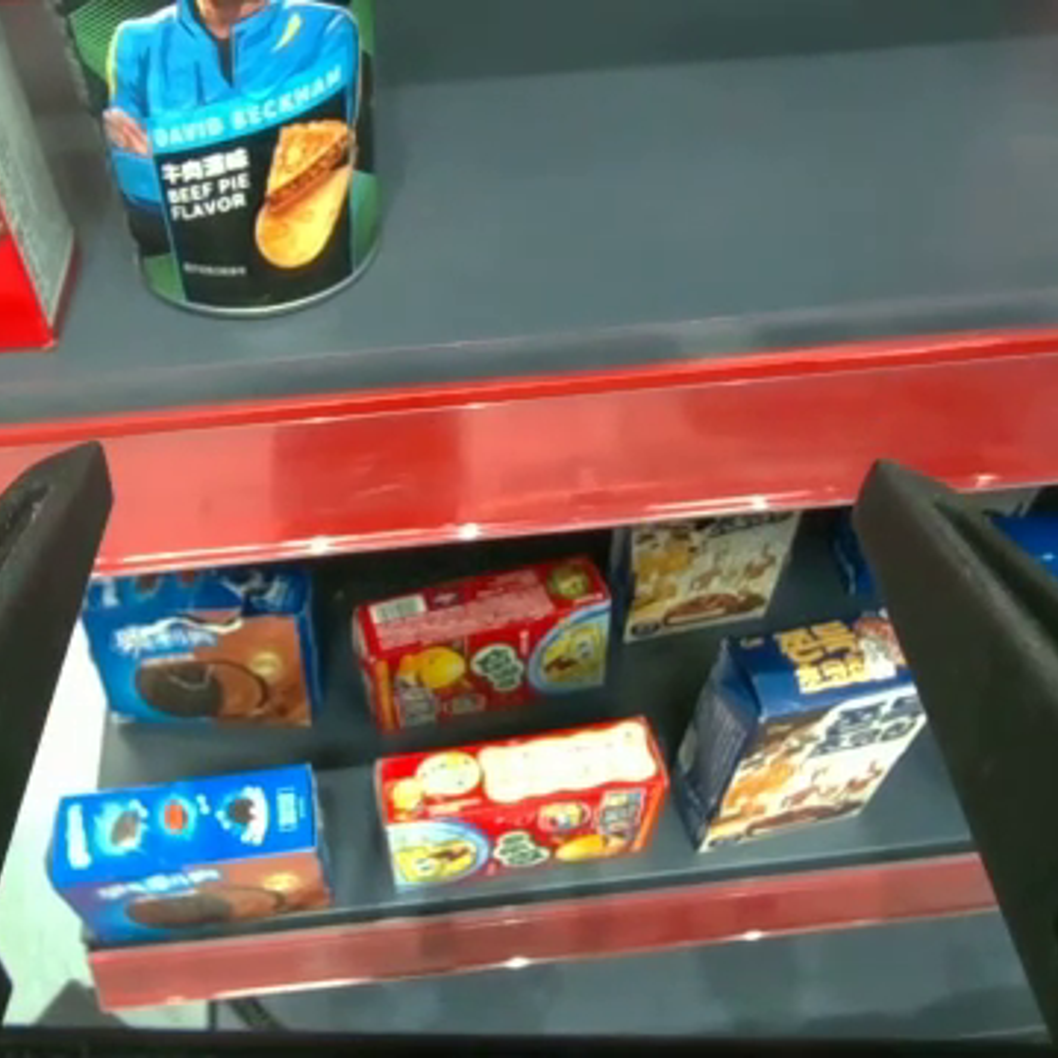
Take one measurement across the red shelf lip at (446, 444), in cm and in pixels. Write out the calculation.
Real span ~ 3.8 cm
Endpoints: (441, 390), (455, 539)
Span in the image = sqrt((455 - 441)**2 + (539 - 390)**2) = 150 px
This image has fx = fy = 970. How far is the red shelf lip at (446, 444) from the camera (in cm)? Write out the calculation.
Distance from the camera = focal length * real span / span in the image = 970 * 3.8 / 150 = 24.6 cm
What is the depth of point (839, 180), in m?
0.27
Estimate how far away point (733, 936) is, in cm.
57.2
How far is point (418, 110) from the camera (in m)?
0.30
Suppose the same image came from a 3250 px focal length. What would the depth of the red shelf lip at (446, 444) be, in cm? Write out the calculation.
Distance from the camera = focal length * real span / span in the image = 3250 * 3.8 / 150 = 82.3 cm
